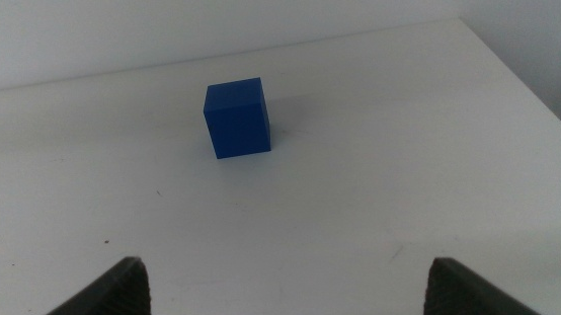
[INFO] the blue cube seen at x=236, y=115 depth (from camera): 39.6 centimeters
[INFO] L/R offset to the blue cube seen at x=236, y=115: Left 3.2 centimeters
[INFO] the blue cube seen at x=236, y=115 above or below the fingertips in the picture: Above
